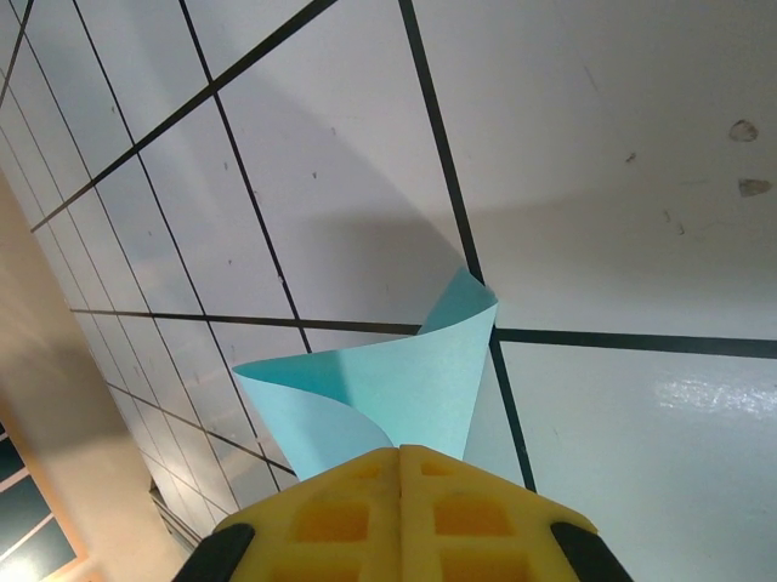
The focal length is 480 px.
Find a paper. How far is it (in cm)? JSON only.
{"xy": [338, 405], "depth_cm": 12.0}
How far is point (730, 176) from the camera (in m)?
0.08
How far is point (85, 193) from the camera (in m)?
0.35
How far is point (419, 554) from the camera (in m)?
0.06
